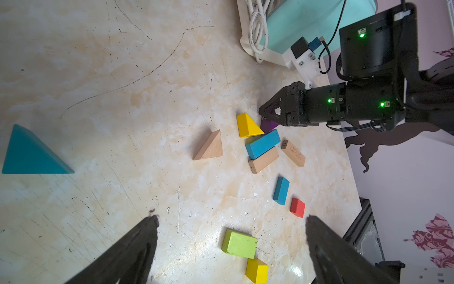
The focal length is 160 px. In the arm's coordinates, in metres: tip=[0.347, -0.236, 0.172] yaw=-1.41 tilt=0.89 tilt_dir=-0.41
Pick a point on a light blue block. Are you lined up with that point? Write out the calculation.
Light blue block: pixel (256, 148)
Going straight down, the gripper lands at: (166, 198)
Error right in the image ≈ 0.159 m
Error up in the image ≈ 0.079 m
Image right, in the arm's axes = (cos(yaw), sin(yaw)) = (cos(-1.41), sin(-1.41)) = (0.160, -0.987)
Image up, in the arm's axes = (-sin(yaw), cos(yaw)) = (0.987, 0.160)
Move = error right × image right + error up × image up = 0.159 × (0.160, -0.987) + 0.079 × (0.987, 0.160) = (0.103, -0.144) m
Target = tip + move = (0.347, -0.236) + (0.103, -0.144) = (0.450, -0.380) m
Length of the move = √(0.103² + (-0.144)²) = 0.177 m
Lined up (within 0.02 m)? 0.177 ≥ 0.02, so no
